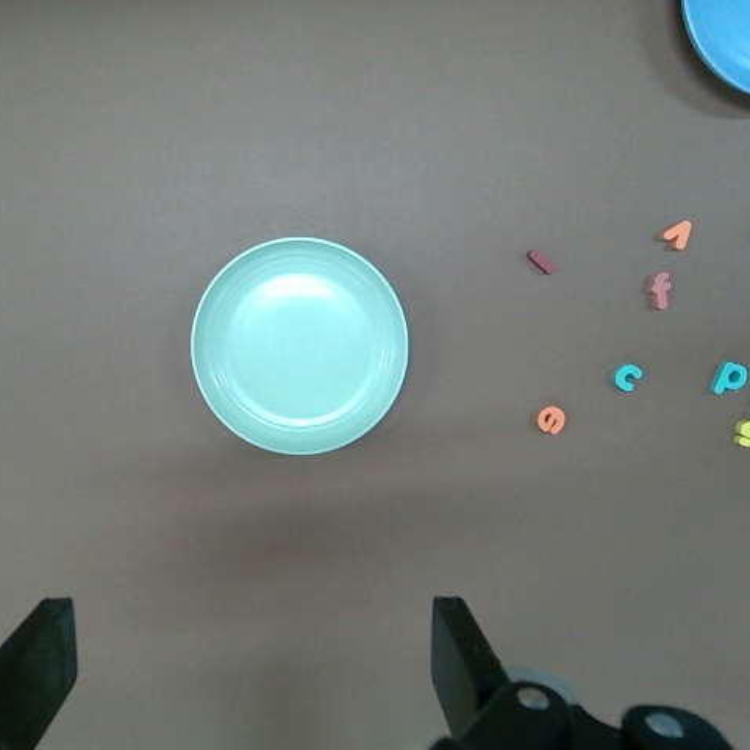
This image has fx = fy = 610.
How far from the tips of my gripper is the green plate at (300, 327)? About 0.417 metres
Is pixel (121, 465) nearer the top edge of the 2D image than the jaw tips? Yes
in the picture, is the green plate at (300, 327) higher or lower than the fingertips Higher
